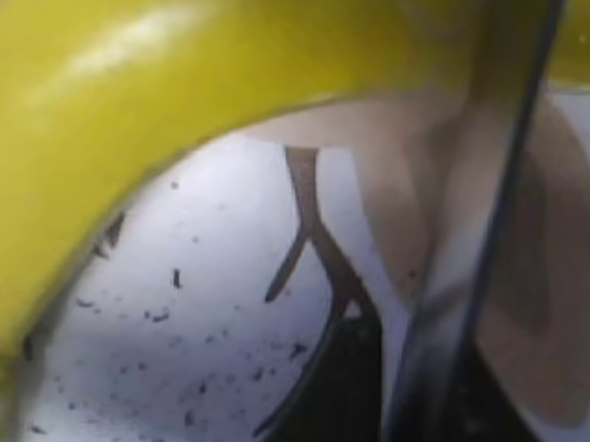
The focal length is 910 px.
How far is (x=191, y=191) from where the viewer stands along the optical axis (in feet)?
0.493

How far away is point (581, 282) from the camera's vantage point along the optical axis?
152 mm

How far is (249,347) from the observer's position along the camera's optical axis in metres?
0.156

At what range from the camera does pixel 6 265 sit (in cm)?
12.8

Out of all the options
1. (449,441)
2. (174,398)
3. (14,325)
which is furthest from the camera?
(174,398)

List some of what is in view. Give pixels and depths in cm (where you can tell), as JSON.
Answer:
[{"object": "banana", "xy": [170, 17], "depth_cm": 11.0}, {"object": "blade", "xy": [506, 112]}]

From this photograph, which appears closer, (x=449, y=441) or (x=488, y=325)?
(x=449, y=441)

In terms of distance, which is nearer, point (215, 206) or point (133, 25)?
point (133, 25)

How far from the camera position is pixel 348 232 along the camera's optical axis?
151mm

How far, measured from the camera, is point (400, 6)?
0.109 m

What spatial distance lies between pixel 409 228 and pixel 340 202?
0.012 m

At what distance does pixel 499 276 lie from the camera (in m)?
0.152

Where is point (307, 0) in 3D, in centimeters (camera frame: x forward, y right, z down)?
(10.9, 0.1, -2.7)

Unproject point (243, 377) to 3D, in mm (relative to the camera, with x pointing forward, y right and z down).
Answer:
(158, -8, 26)

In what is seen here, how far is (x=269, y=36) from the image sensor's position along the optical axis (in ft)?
0.364

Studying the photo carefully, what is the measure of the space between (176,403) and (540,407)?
0.204 ft

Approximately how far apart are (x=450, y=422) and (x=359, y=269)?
0.199 ft

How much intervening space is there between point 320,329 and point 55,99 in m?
0.062
